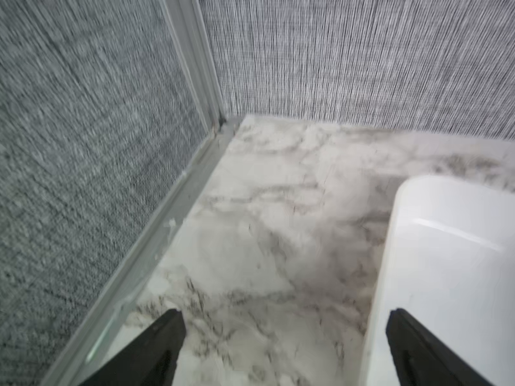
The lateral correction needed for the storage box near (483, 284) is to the right.
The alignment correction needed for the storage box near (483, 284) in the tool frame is 8.2 in to the right and 3.5 in down.
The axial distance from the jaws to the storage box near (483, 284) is 3.9 in.
